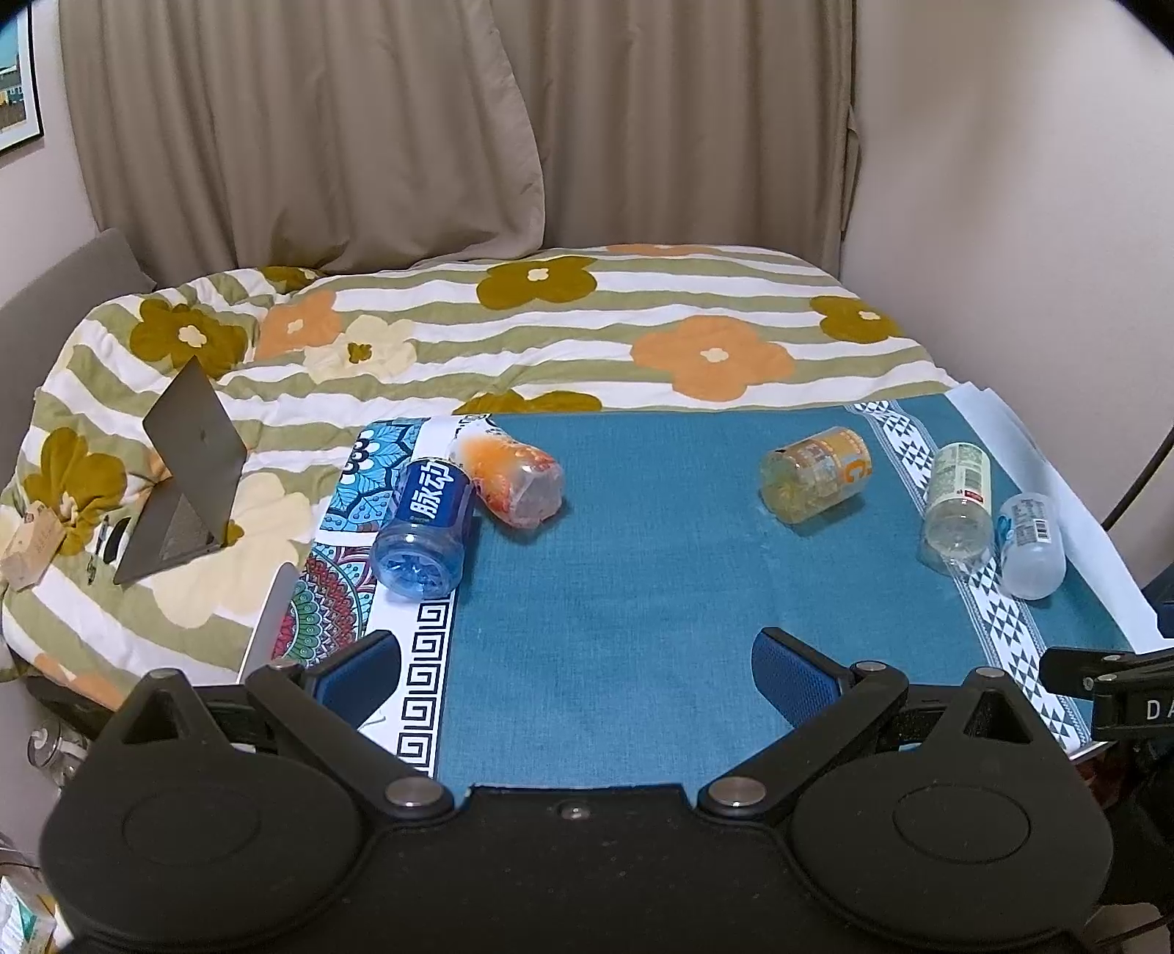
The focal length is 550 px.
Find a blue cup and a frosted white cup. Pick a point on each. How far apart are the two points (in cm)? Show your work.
Blue cup: pixel (424, 530), depth ≈ 34.5 cm
Frosted white cup: pixel (1032, 544), depth ≈ 31.4 cm
Difference across the image ≈ 45.0 cm
Depth difference = 34.5 - 31.4 = 3.1 cm
Distance = √(difference across the image² + depth difference²) = √(45.0² + 3.1²) = 45.1 cm
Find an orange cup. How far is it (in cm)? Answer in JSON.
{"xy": [518, 478], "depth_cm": 38.6}
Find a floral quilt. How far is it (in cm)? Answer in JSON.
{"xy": [514, 331], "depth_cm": 100.4}
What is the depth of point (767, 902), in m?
0.04
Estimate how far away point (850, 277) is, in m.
1.33
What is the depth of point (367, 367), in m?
0.97
